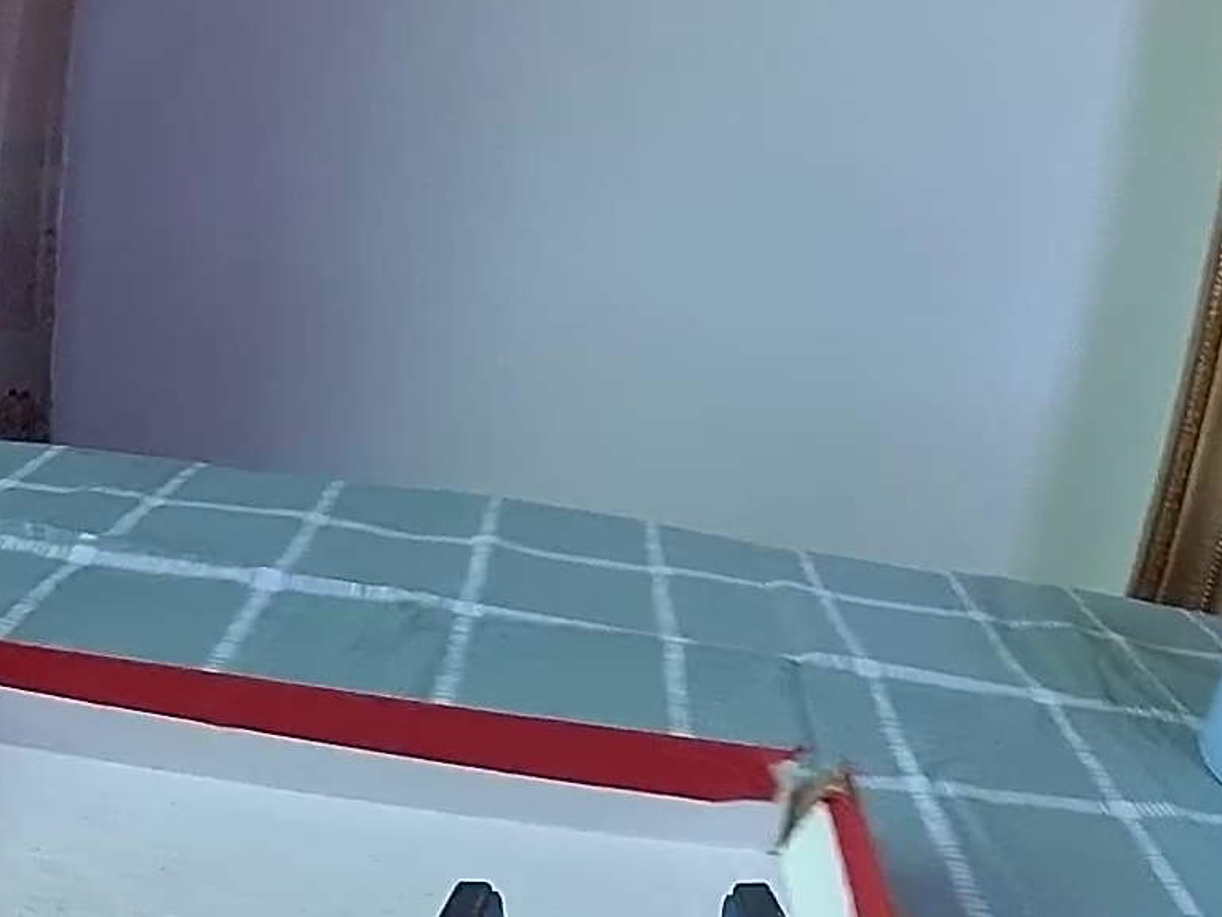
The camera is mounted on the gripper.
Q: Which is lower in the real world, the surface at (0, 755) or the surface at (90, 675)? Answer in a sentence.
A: It's the surface at (0, 755).
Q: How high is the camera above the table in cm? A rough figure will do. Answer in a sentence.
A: The camera is at 20 centimetres.
